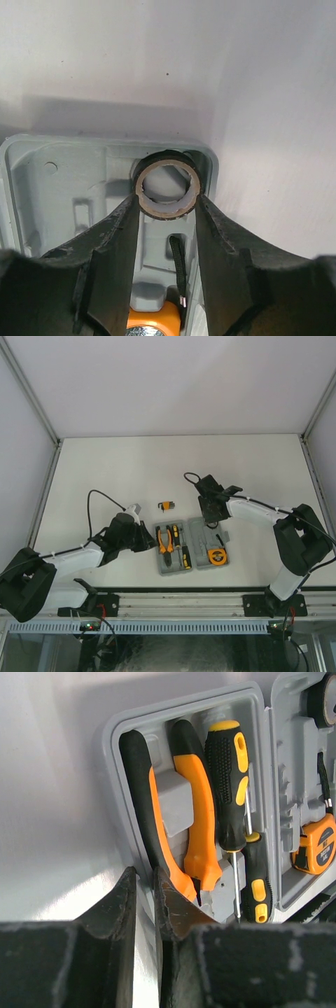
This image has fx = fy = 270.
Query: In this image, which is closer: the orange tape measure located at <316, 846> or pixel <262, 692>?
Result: pixel <262, 692>
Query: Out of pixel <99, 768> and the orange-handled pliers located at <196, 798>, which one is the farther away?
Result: the orange-handled pliers located at <196, 798>
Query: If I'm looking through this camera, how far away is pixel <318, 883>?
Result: about 0.372 m
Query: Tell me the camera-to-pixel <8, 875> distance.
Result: about 0.121 m
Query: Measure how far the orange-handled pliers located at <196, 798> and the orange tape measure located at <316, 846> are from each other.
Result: about 0.171 m
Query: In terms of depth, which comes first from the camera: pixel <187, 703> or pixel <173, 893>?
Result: pixel <173, 893>
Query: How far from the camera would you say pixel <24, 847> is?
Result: about 0.124 m
